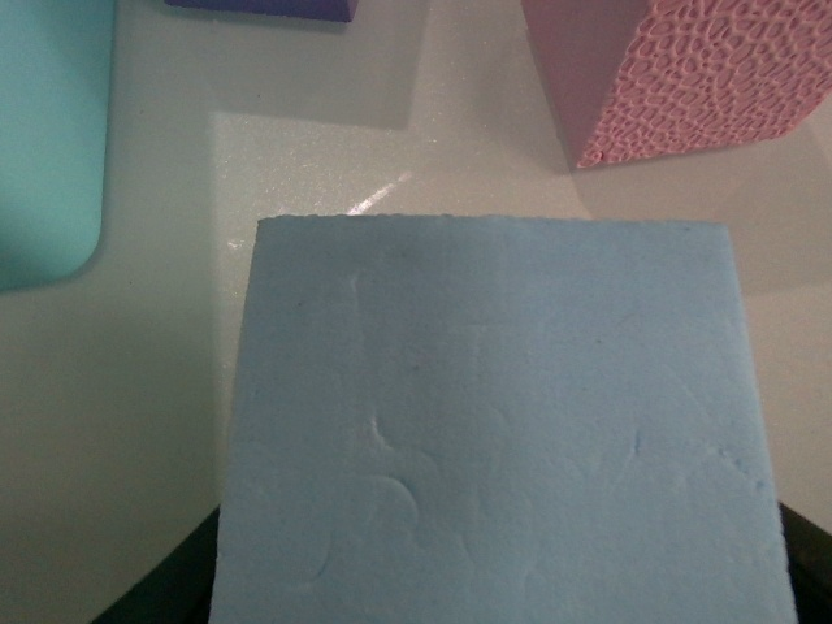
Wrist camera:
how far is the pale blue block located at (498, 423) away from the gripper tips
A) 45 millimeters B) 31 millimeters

A)

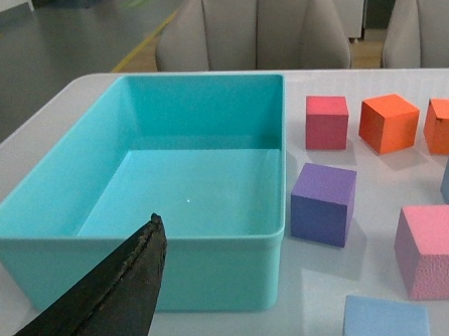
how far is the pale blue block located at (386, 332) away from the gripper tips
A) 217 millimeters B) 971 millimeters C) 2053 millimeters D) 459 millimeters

A)

